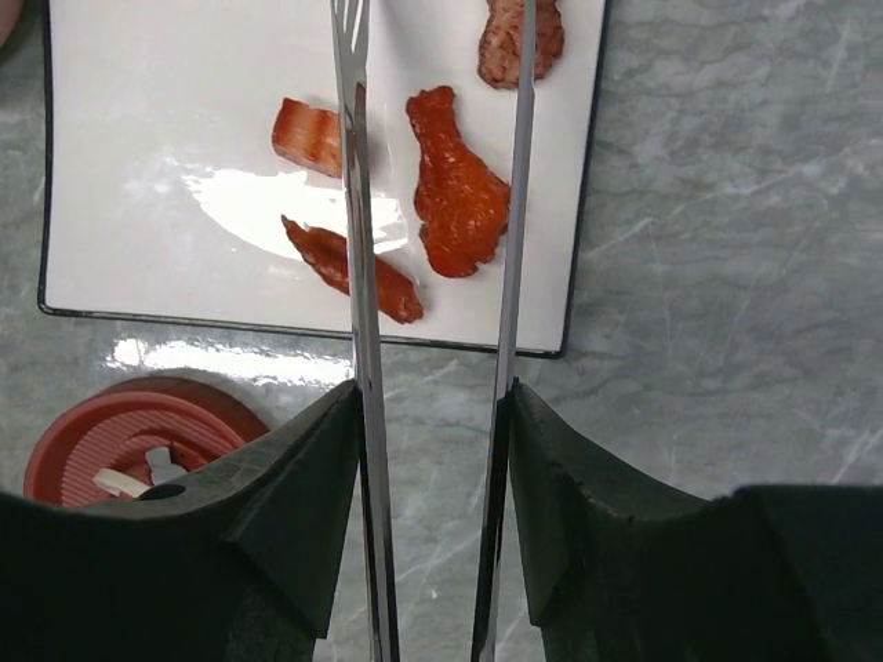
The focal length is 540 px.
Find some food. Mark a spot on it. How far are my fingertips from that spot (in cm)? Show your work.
Where the fingertips would meet: at (432, 395), depth ≈ 14.9 cm
Food: at (461, 200), depth ≈ 19.8 cm
Ahead = object depth - fingertip depth = 19.8 - 14.9 = 4.9 cm
Right of the fingertips ≈ 0.9 cm
Down from the fingertips ≈ -6.5 cm
Straight-line distance = √(ahead² + right² + down²) = √(4.9² + 0.9² + (-6.5)²) = 8.2 cm
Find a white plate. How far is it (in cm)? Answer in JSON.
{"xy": [173, 189], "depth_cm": 21.9}
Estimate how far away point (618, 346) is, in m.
0.246
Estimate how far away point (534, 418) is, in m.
0.112
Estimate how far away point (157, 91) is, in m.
0.214
